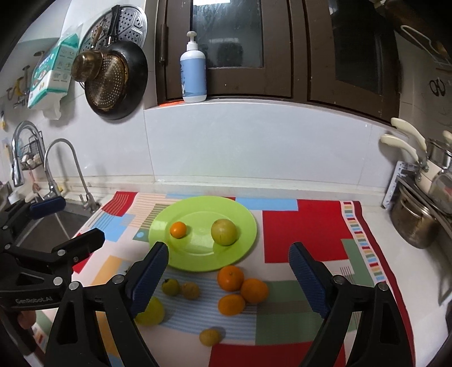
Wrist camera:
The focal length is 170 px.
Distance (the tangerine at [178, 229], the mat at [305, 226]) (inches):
10.6
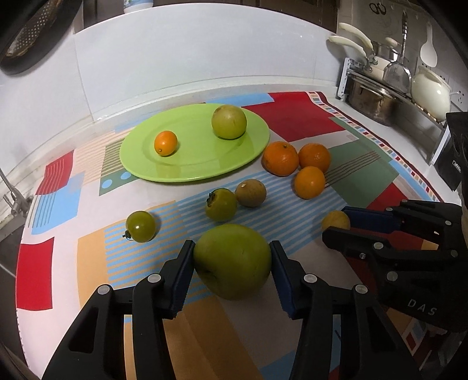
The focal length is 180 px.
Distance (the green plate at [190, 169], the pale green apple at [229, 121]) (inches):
3.4
